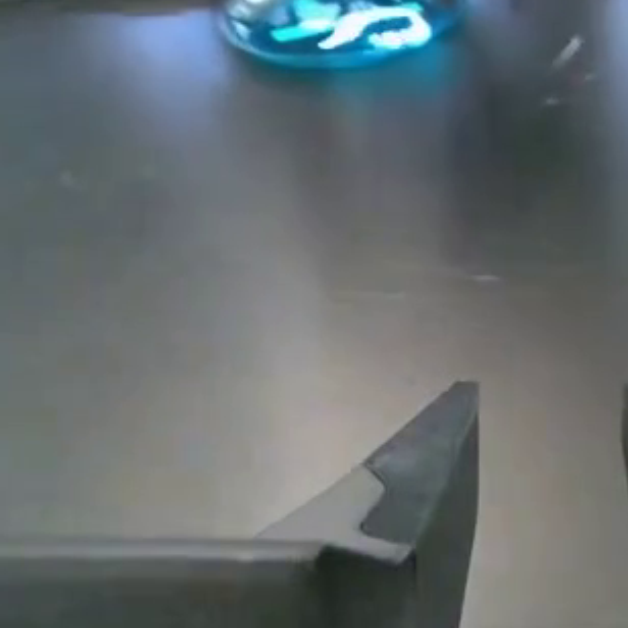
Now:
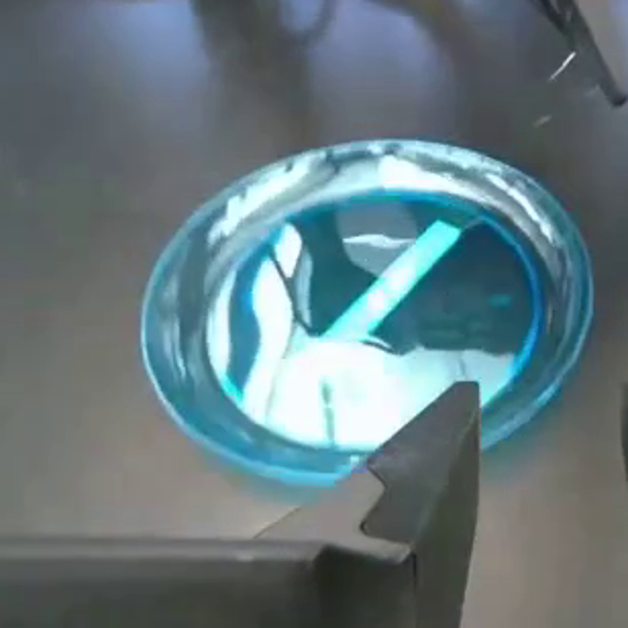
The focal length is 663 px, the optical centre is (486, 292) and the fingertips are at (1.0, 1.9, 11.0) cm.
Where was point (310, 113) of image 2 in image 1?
[330, 108]
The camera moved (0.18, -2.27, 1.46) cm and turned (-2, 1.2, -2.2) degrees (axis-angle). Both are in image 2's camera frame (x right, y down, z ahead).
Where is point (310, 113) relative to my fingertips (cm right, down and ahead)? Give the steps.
Same point in image 1: (330, 108)
Lens distortion: small
Corrected for the turn = (330, 108) rotated by (2, -1.2, 2.2) degrees = (321, 76)
Shift in y = 76 - 113 = -37 px
Pixels from centre = 76 - 292 = -216 px
Depth = (focal length · move down - pixels from centre · move ahead) / shift = (663 · (-2.27) - (-216) · 1.46) / (-37) = (-1505.01 - (-315.36)) / (-37) = -1189.65 / (-37) = 32.2 cm
Right of the camera = (x - centre x) · depth / focal length = (310 - 486) · 32.2 / 663 = -8.5 cm
Down from the camera = (y - centre y) · depth / focal length = (113 - 292) · 32.2 / 663 = -8.7 cm
Offset = (right, down, depth) - fingertips = (-8.5, -8.7, 32.2) - (1.0, 1.9, 11.0) = (-9.5, -10.6, 21.2) cm
Between the fingers? no
